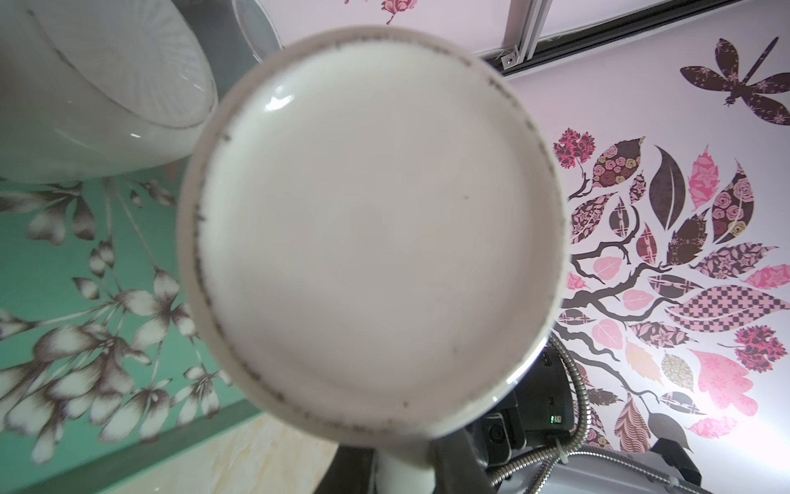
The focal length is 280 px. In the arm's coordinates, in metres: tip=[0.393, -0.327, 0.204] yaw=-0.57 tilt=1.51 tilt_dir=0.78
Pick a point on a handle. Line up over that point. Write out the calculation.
Handle: at (406, 472)
Spot straight below the gripper: (25, 449)
Offset right in the picture ≈ -0.012 m, ignoring height (the point only appears right of the landing spot because of the viewpoint)
Offset up in the picture ≈ -0.023 m
Picture right, in the arm's axes = (cos(yaw), sin(yaw)) = (cos(-0.57), sin(-0.57)) = (0.842, -0.540)
Picture up, in the arm's axes = (-sin(yaw), cos(yaw)) = (0.540, 0.842)
Move = offset right × picture right + offset up × picture up = -0.012 × (0.842, -0.540) + (-0.023) × (0.540, 0.842) = (-0.023, -0.013) m
Target = tip + move = (0.393, -0.327) + (-0.023, -0.013) = (0.370, -0.340) m
Distance to move = √((-0.023)² + (-0.013)²) = 0.026 m
Already lined up (within 0.02 m)? 0.026 ≥ 0.02, so no
